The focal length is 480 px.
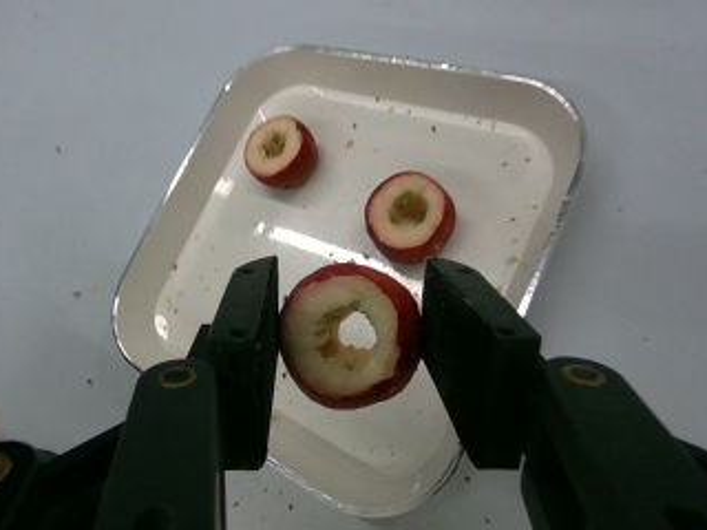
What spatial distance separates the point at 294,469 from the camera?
0.152 meters

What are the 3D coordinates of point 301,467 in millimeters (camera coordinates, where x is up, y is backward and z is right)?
(-66, -155, -17)

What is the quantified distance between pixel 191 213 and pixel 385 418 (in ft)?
0.406

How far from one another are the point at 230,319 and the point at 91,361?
0.176 meters

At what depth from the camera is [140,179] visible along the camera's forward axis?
0.240 m

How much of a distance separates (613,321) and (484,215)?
5.1cm

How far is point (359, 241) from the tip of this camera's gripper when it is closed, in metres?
0.072

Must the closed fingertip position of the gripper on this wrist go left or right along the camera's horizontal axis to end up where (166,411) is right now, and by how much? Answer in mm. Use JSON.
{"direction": "left", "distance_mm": 22}

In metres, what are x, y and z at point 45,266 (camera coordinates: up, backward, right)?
(-0.001, -0.245, -0.167)

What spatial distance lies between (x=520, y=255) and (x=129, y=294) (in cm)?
15.6

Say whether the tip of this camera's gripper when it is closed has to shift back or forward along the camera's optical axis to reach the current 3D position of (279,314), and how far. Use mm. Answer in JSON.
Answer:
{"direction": "back", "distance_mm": 25}

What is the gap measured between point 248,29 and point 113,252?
13.5 centimetres

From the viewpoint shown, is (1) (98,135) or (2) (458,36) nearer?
(2) (458,36)

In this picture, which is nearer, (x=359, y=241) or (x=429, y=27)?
(x=359, y=241)

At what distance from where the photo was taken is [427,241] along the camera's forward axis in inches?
6.13

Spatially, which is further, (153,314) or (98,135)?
(98,135)

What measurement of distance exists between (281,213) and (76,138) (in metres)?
0.161

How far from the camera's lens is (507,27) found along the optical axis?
0.640ft

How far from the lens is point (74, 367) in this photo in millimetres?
216

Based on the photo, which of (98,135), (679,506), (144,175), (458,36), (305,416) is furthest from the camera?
(98,135)

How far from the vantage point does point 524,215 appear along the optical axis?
0.167 metres

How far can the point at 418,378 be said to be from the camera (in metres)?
0.161

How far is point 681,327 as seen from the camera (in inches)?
5.73

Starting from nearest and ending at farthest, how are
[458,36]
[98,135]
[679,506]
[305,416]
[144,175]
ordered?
[679,506], [305,416], [458,36], [144,175], [98,135]

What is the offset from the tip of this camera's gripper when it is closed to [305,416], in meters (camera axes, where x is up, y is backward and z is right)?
(-0.047, -0.057, -0.016)

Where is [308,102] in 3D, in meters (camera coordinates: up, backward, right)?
(0.073, -0.214, -0.021)

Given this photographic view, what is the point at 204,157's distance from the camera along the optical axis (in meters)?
0.211
